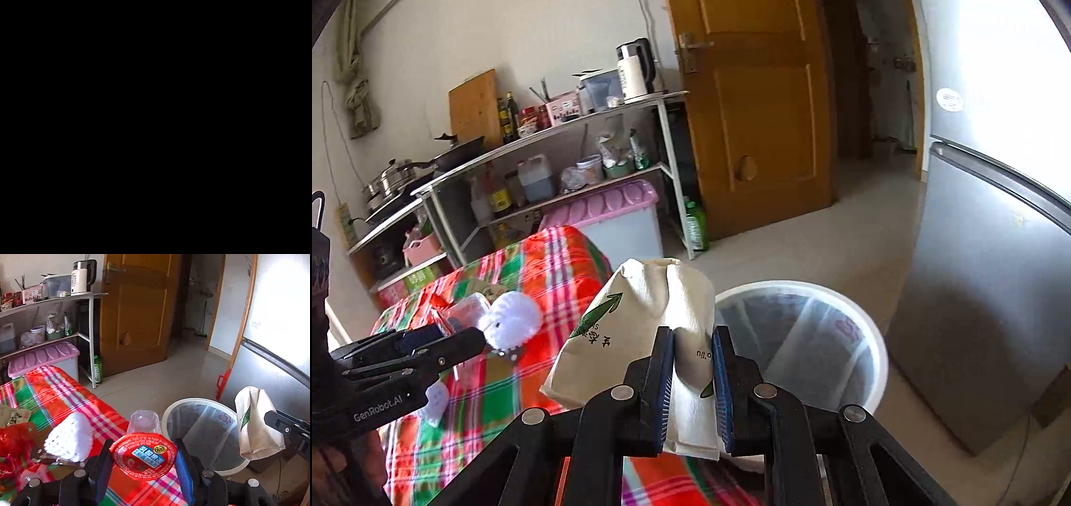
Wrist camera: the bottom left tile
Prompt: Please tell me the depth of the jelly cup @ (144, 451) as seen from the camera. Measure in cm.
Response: 9.1 cm

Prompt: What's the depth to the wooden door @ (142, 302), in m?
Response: 1.243 m

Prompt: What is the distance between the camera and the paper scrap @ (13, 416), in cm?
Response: 20.4 cm

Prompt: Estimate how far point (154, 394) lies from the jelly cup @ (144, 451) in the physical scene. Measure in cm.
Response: 115.4 cm

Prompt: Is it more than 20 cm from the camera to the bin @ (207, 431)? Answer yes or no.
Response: Yes

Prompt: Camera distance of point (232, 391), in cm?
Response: 73.6 cm

